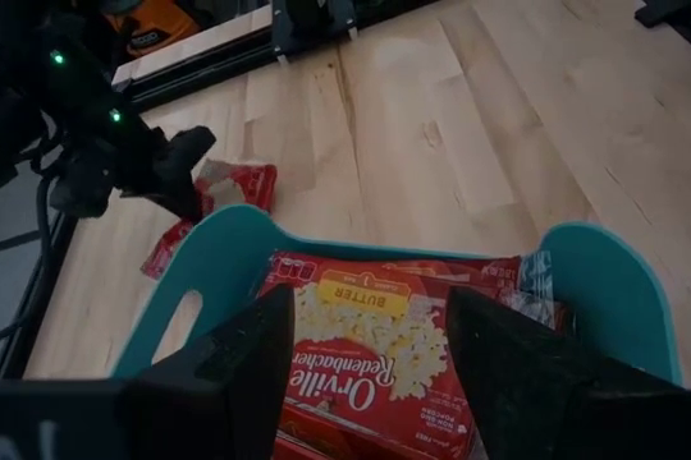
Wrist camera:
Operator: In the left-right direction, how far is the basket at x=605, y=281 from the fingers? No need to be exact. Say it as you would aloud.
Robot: Right: twelve centimetres.
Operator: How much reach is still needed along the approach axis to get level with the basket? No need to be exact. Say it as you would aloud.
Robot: Nine centimetres.
